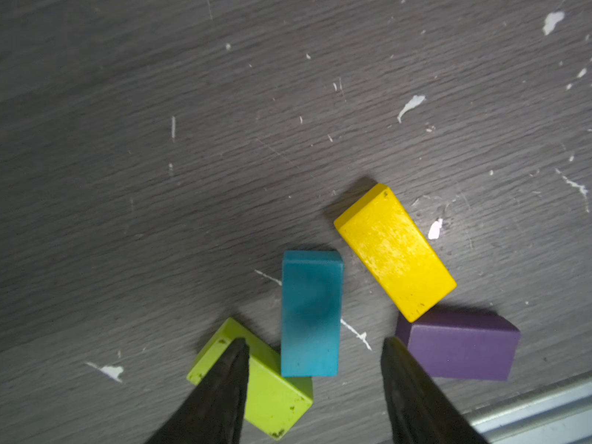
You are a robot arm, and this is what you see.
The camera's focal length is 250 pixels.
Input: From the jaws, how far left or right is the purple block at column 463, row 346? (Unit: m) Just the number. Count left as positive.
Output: -0.079
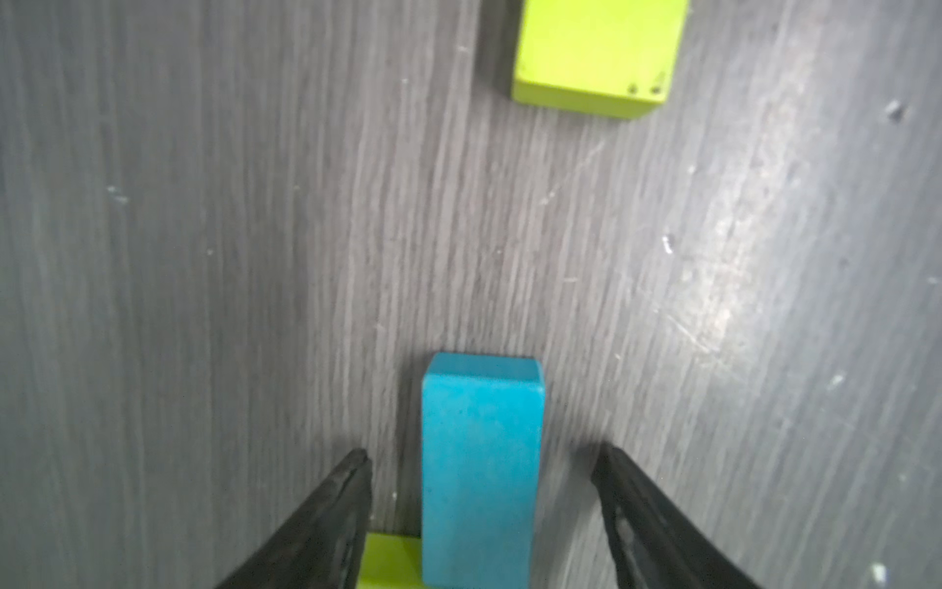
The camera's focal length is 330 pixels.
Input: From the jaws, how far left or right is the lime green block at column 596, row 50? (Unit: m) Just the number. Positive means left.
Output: -0.021
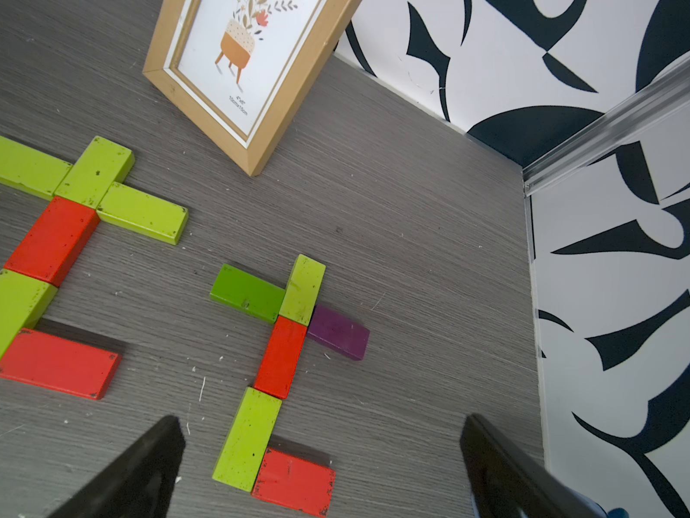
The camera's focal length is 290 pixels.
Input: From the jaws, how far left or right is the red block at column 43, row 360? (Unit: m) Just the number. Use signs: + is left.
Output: +0.189
